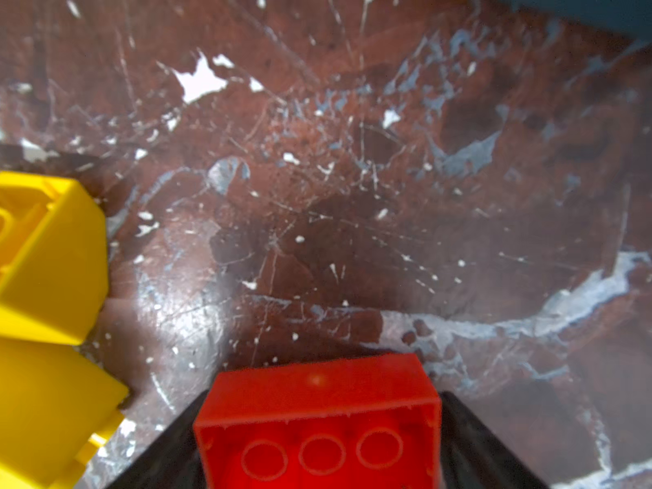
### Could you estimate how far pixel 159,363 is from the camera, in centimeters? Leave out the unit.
9.2

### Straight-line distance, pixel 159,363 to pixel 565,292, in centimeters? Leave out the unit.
13.7

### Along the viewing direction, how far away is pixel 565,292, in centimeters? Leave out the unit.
9.2

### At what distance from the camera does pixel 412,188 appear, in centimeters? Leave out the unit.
8.2

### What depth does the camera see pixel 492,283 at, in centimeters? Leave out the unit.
9.0

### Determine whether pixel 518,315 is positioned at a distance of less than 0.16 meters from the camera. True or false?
True

